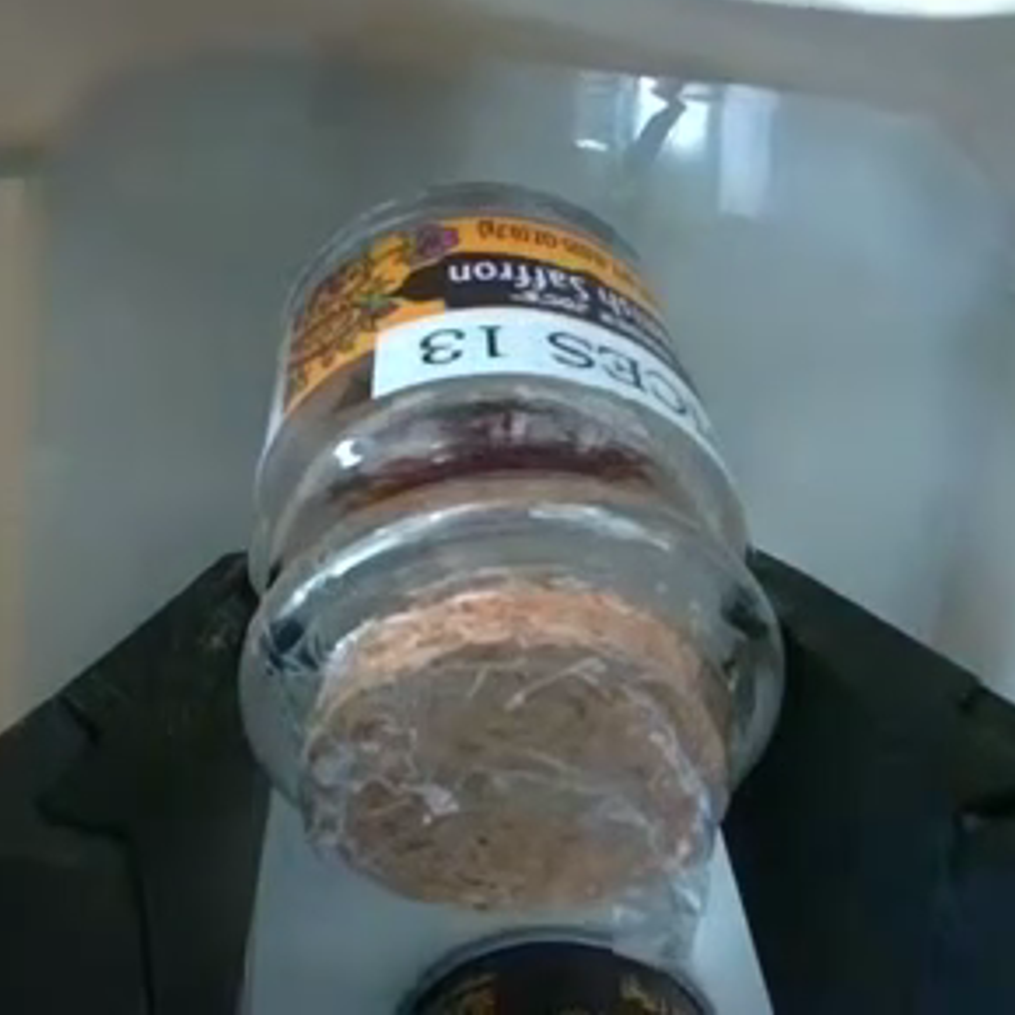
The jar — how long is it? 2.4 inches
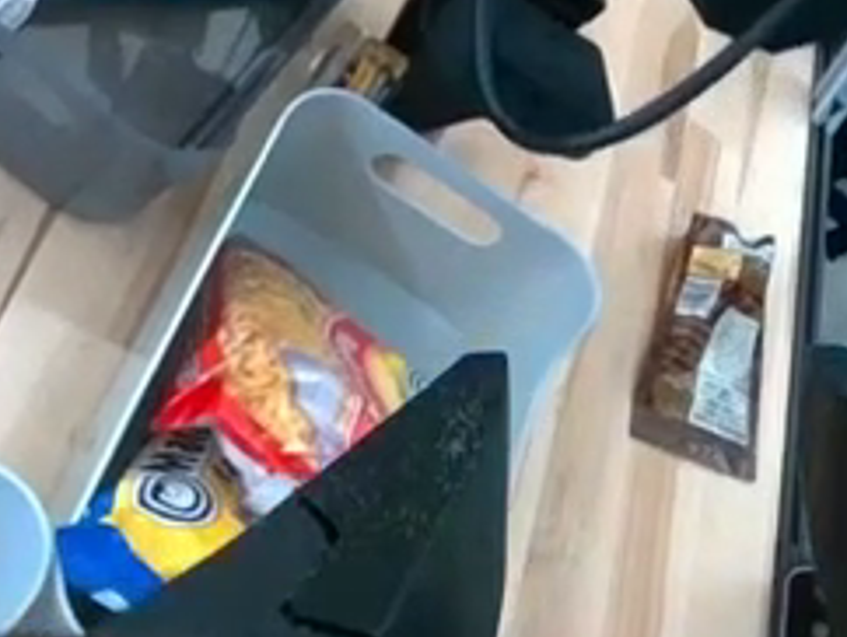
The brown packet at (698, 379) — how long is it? 4.7 inches
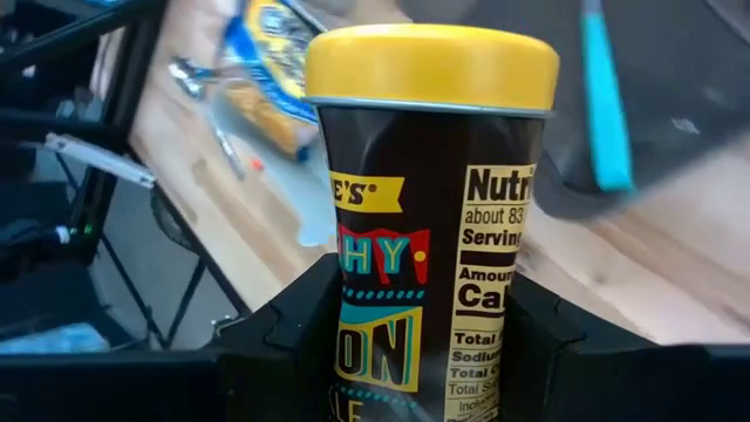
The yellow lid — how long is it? 1.6 inches
